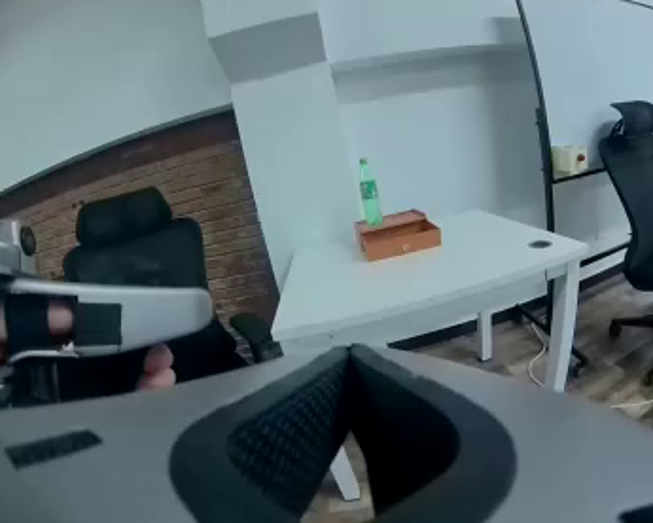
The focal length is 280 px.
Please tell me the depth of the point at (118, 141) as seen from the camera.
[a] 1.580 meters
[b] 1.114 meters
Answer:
b
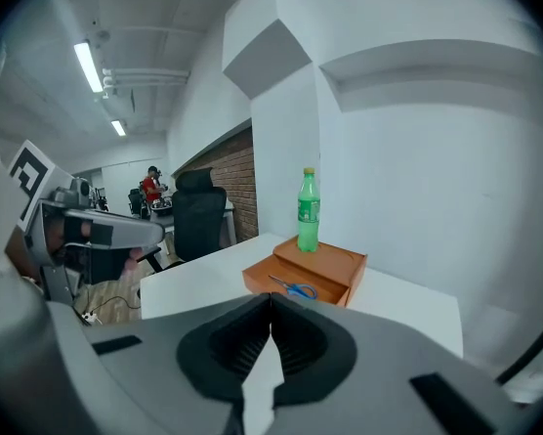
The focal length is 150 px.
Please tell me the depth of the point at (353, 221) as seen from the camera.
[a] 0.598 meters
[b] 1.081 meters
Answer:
a
